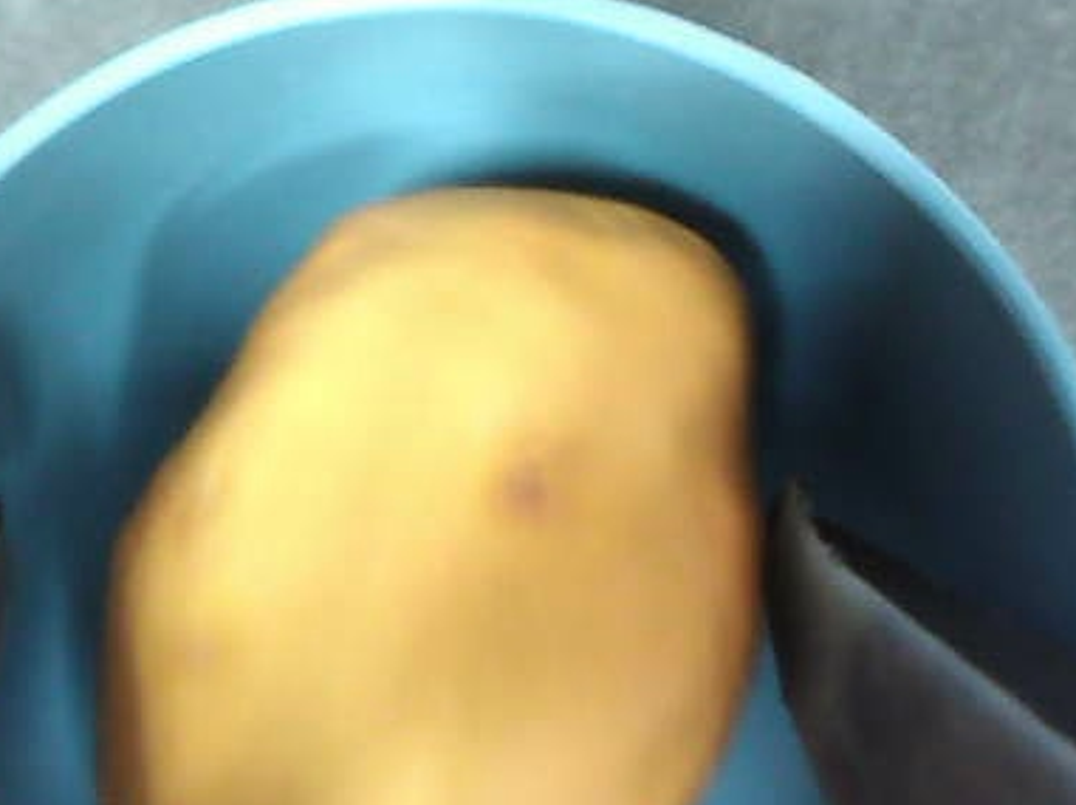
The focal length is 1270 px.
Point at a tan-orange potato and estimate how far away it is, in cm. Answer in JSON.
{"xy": [436, 574], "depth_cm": 10.8}
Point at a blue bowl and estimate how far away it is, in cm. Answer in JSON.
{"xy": [32, 266], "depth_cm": 12.9}
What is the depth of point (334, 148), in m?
0.135
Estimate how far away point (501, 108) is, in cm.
12.9
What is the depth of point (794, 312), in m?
0.139
